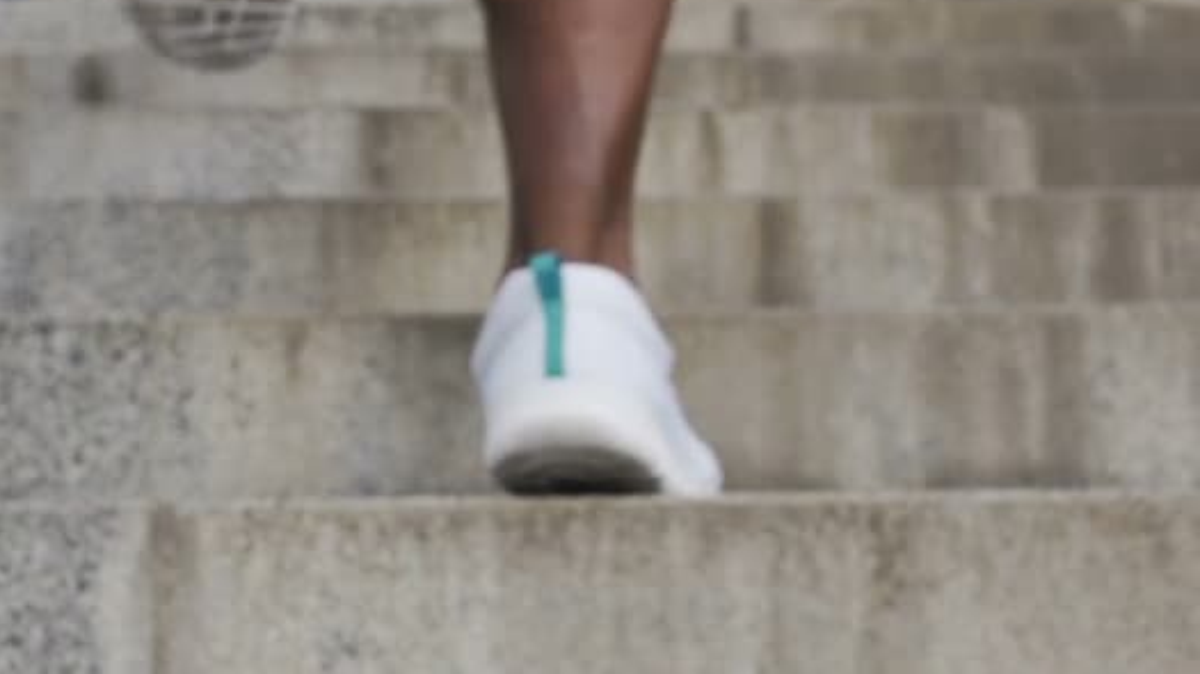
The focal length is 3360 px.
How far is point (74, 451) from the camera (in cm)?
211.9
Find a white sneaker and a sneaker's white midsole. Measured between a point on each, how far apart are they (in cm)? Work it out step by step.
White sneaker: at (584, 389), depth ≈ 182.6 cm
Sneaker's white midsole: at (588, 430), depth ≈ 181.6 cm
Offset in the image plane ≈ 2.2 cm
Depth offset = 182.6 − 181.6 = 1.0 cm
Distance = √(offset in the image plane² + depth offset²) = √(2.2² + 1.0²) = 2.4 cm
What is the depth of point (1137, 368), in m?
2.223
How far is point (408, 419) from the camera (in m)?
2.156
